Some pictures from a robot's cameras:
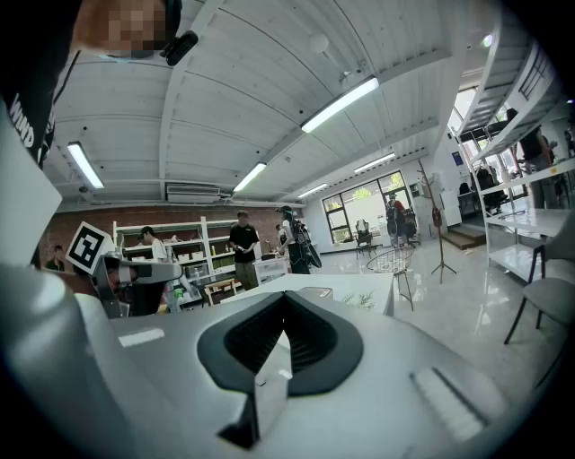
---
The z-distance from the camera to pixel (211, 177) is 3.13 m.
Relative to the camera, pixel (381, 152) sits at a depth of 3.27 m.
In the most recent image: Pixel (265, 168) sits 3.43 m from the camera.
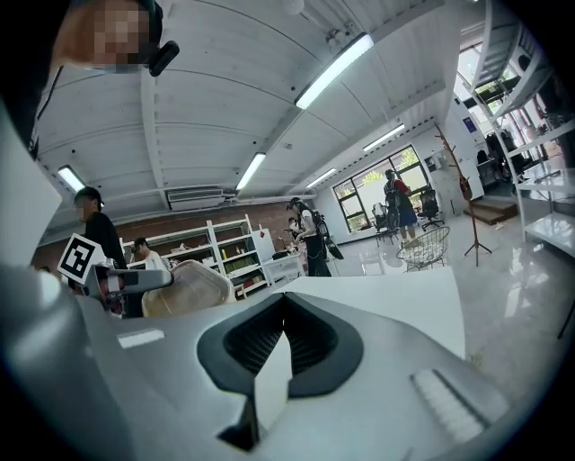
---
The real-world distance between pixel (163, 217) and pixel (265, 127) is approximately 3.62 m.
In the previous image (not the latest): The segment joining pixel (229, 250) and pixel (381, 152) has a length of 5.35 m.
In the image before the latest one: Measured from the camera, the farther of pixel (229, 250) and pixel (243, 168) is pixel (229, 250).
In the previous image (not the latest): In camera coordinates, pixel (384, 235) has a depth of 4.13 m.
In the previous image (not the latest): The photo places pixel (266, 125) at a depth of 2.02 m.
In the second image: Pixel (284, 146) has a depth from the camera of 2.78 m.
